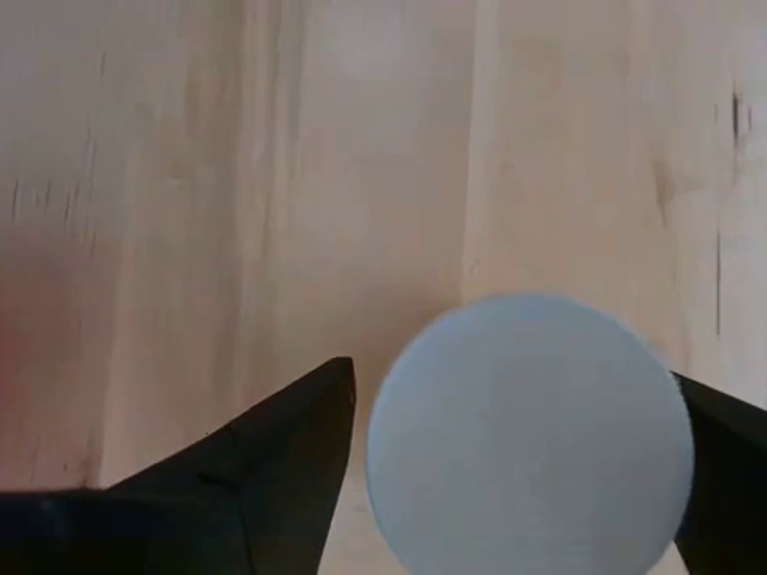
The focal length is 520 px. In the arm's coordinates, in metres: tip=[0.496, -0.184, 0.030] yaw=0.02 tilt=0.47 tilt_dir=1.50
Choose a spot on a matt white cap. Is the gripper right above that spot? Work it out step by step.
Matt white cap: at (529, 432)
Going straight down, the gripper lands at: (497, 376)
Offset right in the image ≈ -0.002 m
Offset up in the image ≈ -0.005 m
Image right, in the arm's axes = (cos(yaw), sin(yaw)) = (cos(0.02), sin(0.02)) = (1.000, 0.020)
Image up, in the arm's axes = (-sin(yaw), cos(yaw)) = (-0.020, 1.000)
Move = offset right × image right + offset up × image up = -0.002 × (1.000, 0.020) + (-0.005) × (-0.020, 1.000) = (-0.002, -0.005) m
Goal = tip + move = (0.496, -0.184) + (-0.002, -0.005) = (0.494, -0.189) m
Distance to move = √((-0.002)² + (-0.005)²) = 0.005 m
Lined up (within 0.02 m)? 0.005 < 0.02, so yes
